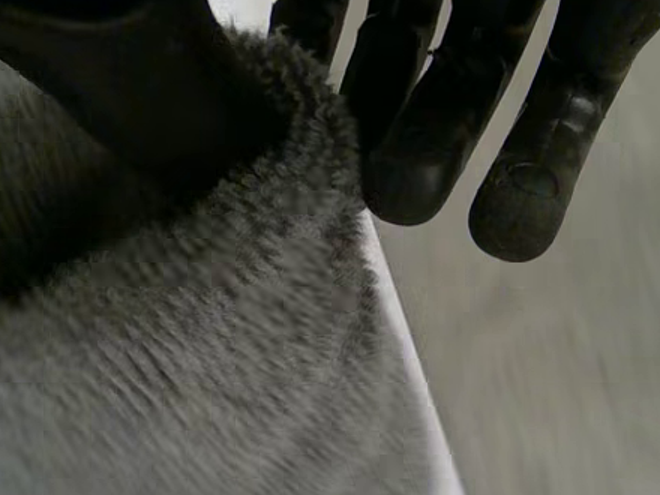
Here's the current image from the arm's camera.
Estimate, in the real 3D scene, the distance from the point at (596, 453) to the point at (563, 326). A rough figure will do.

121mm

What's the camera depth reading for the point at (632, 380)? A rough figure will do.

543mm

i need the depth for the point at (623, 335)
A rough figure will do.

555mm

